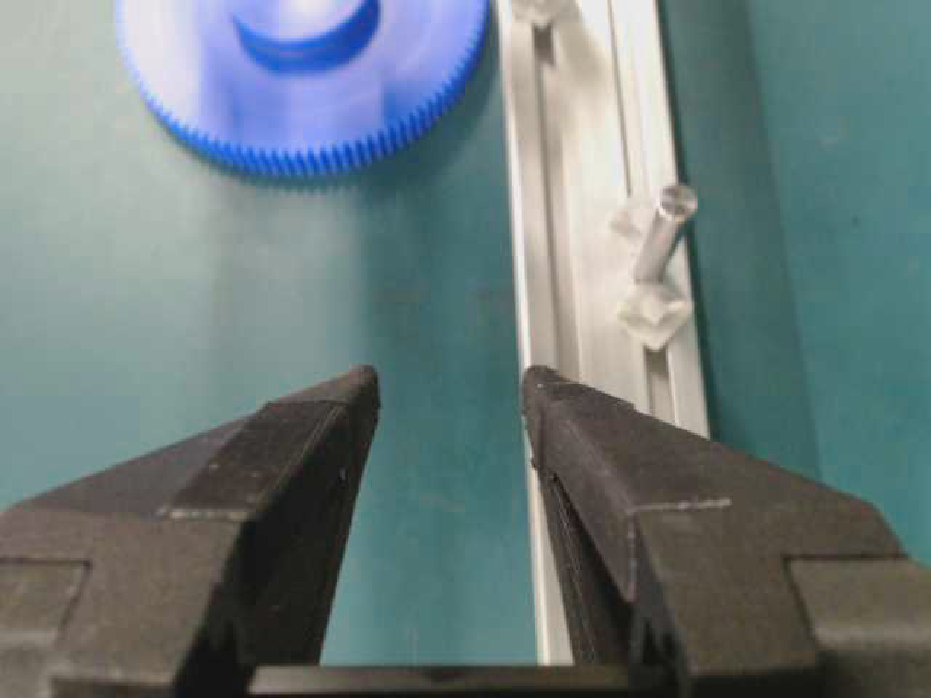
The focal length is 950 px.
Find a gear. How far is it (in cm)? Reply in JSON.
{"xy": [298, 80], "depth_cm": 37.7}
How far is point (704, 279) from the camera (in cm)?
35.3
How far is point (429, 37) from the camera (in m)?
0.381
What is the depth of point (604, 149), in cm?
35.1
